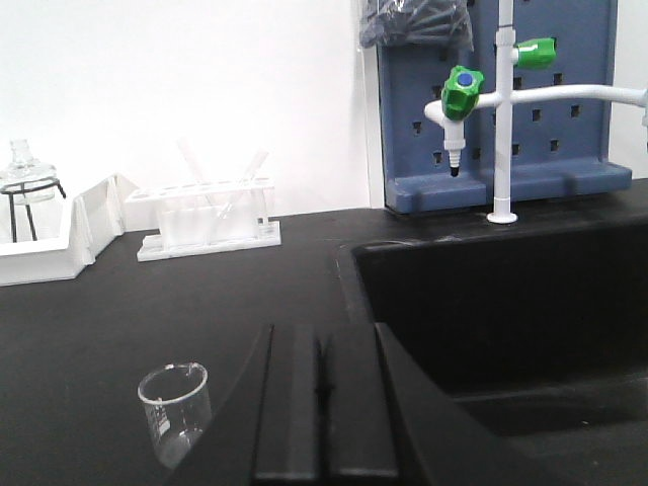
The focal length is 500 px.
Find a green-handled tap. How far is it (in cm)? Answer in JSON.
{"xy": [462, 88], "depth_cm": 53.9}
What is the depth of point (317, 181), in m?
0.918
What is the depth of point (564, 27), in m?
0.835
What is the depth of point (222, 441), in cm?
7.8
